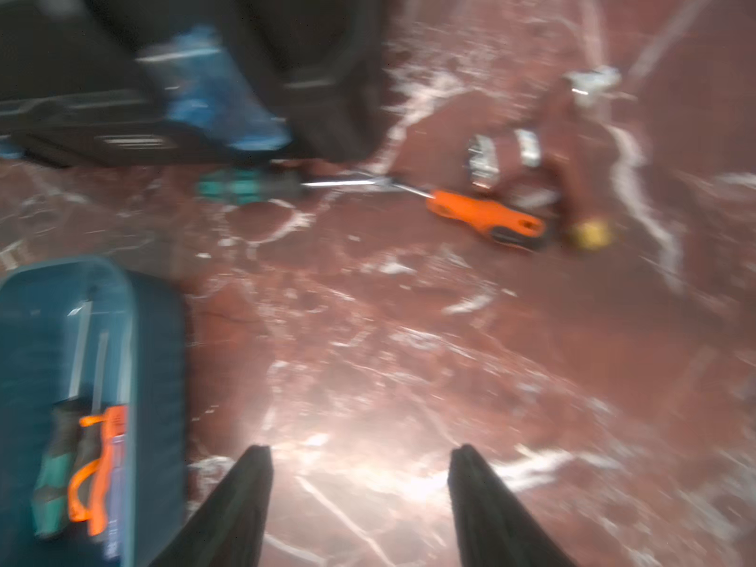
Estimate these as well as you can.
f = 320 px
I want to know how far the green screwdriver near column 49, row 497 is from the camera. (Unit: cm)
roughly 27.5 cm
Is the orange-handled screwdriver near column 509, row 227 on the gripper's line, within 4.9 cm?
no
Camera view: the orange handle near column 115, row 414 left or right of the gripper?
left
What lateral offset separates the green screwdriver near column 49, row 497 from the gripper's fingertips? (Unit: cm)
left 26.8 cm
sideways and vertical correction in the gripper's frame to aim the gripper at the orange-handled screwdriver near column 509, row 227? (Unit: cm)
right 9.9 cm / up 2.2 cm
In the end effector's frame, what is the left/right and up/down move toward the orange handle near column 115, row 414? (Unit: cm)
left 21.4 cm / down 13.5 cm
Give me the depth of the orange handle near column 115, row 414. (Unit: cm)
roughly 27.9 cm
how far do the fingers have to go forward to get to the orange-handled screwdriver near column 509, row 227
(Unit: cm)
roughly 14.3 cm
